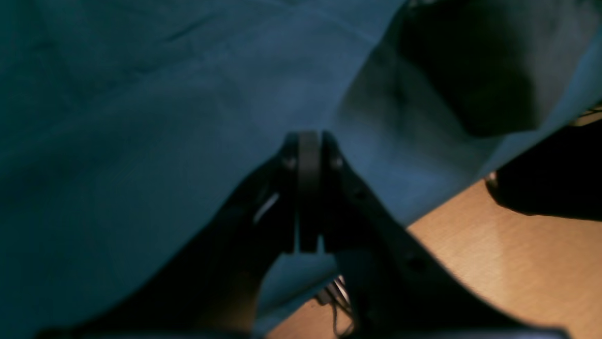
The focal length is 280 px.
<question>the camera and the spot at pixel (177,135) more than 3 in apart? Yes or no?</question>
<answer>Yes</answer>
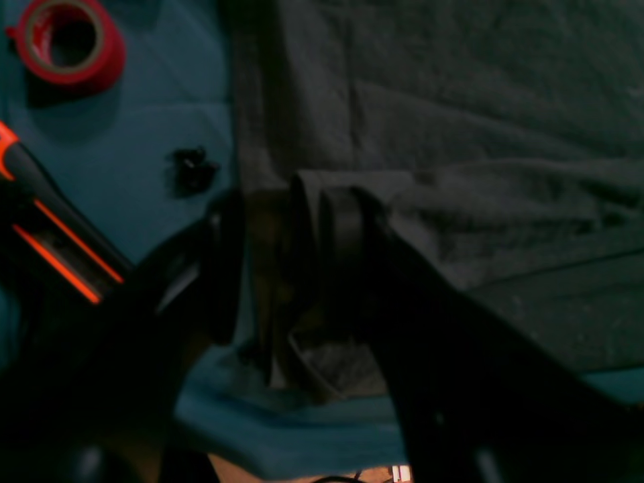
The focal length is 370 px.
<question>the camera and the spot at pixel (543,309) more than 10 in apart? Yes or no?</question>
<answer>No</answer>
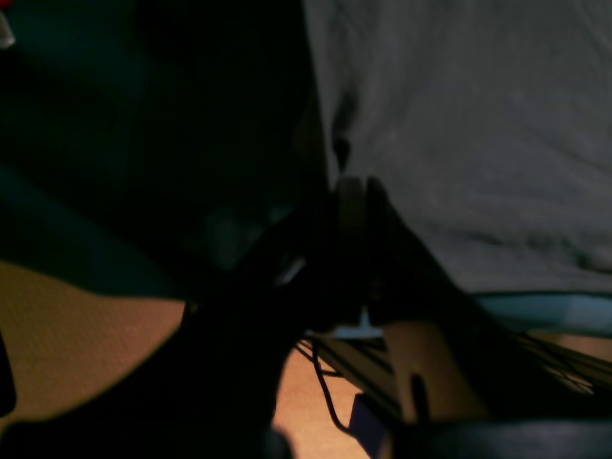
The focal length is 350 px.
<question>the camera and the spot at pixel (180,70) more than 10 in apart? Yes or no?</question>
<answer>No</answer>
